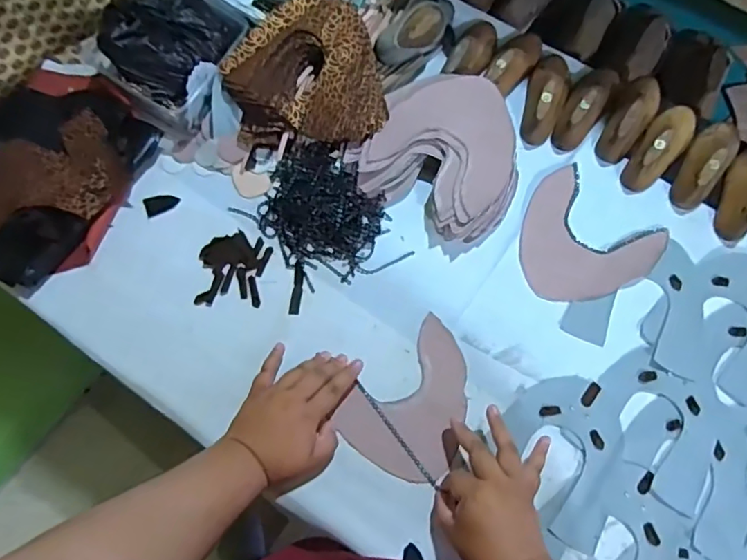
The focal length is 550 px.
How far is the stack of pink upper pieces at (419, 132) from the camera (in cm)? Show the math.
Edges: (445, 75), (446, 240)
Real size ≈ 20.4 cm
Apparent size = √((446 − 445)² + (240 − 75)²) = 165 px
Distance from the camera = focal length × real size / apparent size = 550 × 20.4 / 165 = 68.0 cm
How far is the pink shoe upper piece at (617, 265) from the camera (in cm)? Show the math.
Edges: (532, 193), (647, 275)
Real size ≈ 17.3 cm
Apparent size = √((647 − 532)² + (275 − 193)²) = 141 px
Distance from the camera = focal length × real size / apparent size = 550 × 17.3 / 141 = 67.5 cm
